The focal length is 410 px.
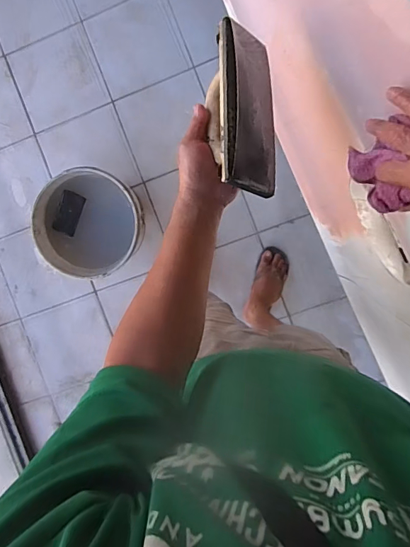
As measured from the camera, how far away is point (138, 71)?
1.31m

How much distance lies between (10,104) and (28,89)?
0.298ft

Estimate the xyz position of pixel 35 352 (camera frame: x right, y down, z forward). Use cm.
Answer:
(-66.6, 29.6, 157.8)

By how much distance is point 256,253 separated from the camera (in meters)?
1.47

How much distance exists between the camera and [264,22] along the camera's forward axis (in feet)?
2.24

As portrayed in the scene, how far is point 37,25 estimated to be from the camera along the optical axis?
50.76 inches

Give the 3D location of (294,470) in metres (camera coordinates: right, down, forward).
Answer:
(0.056, 0.126, 0.308)

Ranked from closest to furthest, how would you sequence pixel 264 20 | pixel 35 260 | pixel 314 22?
pixel 314 22
pixel 264 20
pixel 35 260

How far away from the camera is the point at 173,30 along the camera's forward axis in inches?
49.80

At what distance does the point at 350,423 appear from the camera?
1.222 ft

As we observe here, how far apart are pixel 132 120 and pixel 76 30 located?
38.0cm

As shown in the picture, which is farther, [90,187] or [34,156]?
[34,156]

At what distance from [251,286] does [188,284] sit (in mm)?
1010

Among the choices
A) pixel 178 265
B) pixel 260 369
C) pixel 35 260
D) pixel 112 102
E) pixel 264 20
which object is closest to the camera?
pixel 260 369

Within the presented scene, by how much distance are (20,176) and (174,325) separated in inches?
50.21

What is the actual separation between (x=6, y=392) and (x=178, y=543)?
5.236ft

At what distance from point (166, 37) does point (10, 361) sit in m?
1.35

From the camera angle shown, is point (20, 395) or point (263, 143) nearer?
point (263, 143)

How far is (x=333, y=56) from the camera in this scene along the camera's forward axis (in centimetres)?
53.2

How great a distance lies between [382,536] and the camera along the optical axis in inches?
10.04

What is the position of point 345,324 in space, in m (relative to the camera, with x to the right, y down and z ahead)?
(0.454, 0.152, 1.494)

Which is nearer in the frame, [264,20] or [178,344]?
[178,344]

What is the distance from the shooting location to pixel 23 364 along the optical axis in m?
1.59
